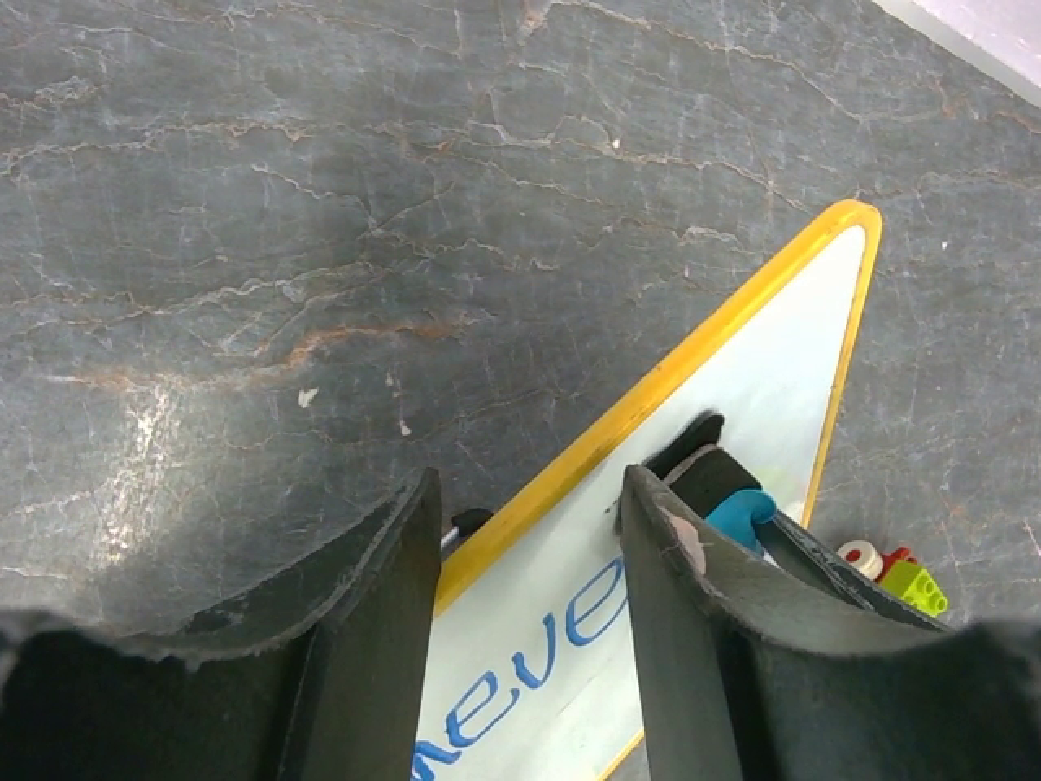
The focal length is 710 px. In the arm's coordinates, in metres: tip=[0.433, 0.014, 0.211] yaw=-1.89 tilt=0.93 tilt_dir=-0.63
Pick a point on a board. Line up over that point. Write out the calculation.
Board: at (529, 690)
Where the gripper would land: (528, 480)
Offset right in the image ~ 0.017 m
Offset up in the image ~ -0.068 m
Image right, in the arm's axes = (cos(yaw), sin(yaw)) = (cos(-1.89), sin(-1.89)) = (-0.314, -0.949)
Image up, in the arm's axes = (-sin(yaw), cos(yaw)) = (0.949, -0.314)
Move = offset right * image right + offset up * image up = 0.017 * (-0.314, -0.949) + (-0.068) * (0.949, -0.314) = (-0.070, 0.005) m
Goal = tip + move = (0.433, 0.014) + (-0.070, 0.005) = (0.363, 0.019) m
Distance to move = sqrt((-0.070)**2 + 0.005**2) = 0.070 m
Lined up before moving (within 0.02 m)? 0.070 >= 0.02, so no
